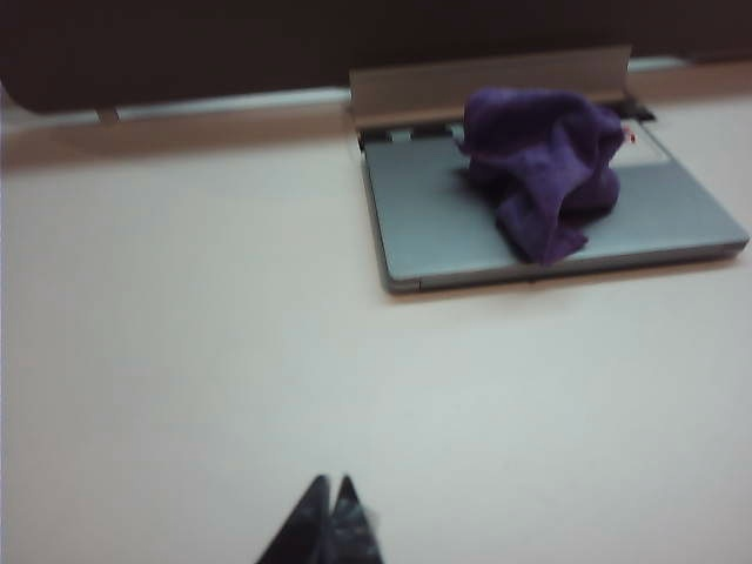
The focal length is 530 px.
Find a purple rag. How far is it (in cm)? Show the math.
Pixel: (538, 143)
Edges: (530, 259), (546, 90)
Apparent size = √((546 - 530)² + (259 - 90)²) = 170 px
Real size ≈ 14.7 cm
Depth = focal length · real size / apparent size = 530 · 14.7 / 170 = 45.8 cm
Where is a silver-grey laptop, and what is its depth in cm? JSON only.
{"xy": [440, 235], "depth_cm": 48.6}
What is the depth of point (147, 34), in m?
0.621
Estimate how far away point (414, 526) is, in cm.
32.2
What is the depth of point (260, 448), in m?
0.362
